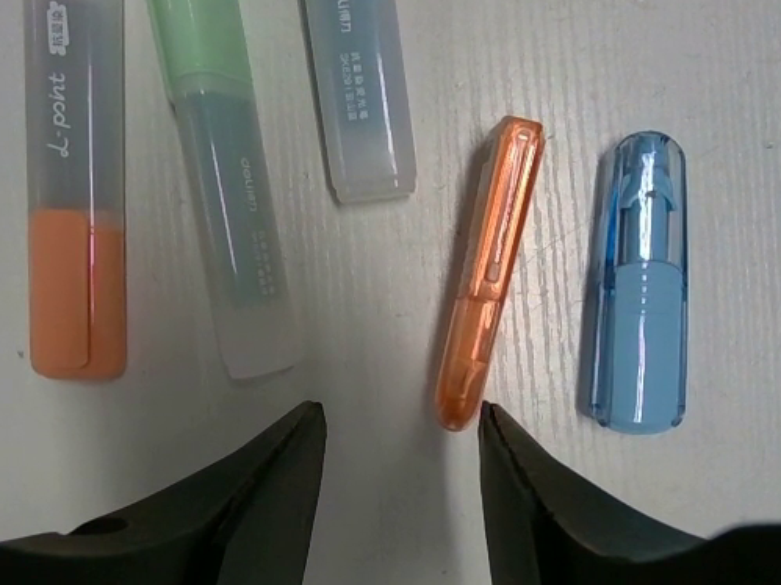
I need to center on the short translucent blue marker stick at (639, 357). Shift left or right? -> right
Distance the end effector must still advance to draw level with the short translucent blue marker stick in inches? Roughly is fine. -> 1in
